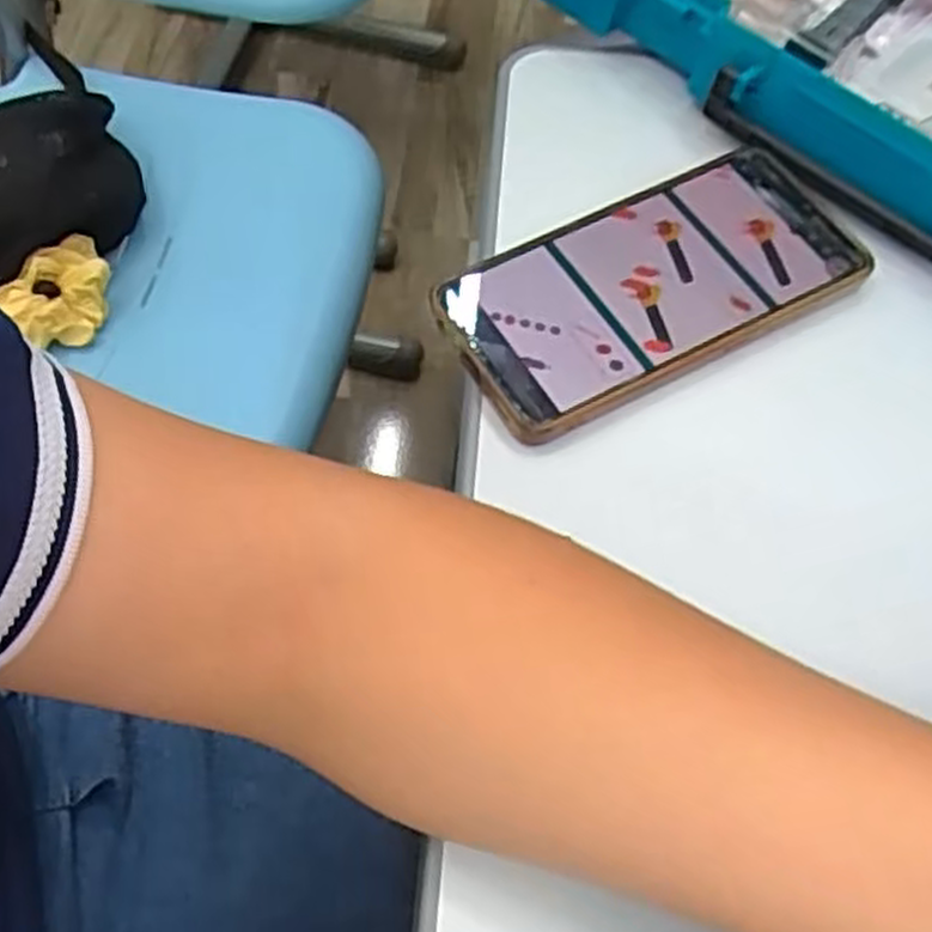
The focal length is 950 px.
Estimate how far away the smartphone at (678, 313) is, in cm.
35.7
